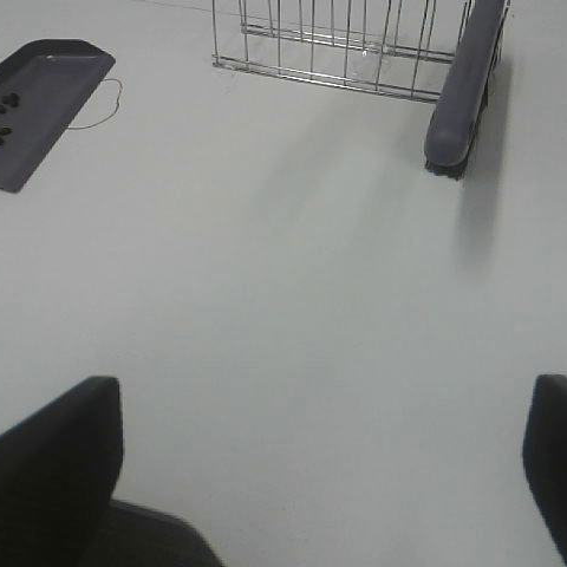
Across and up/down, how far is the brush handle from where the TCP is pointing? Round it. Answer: About 0.10 metres right and 0.03 metres up.
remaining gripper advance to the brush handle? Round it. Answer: 0.32 metres along the approach axis.
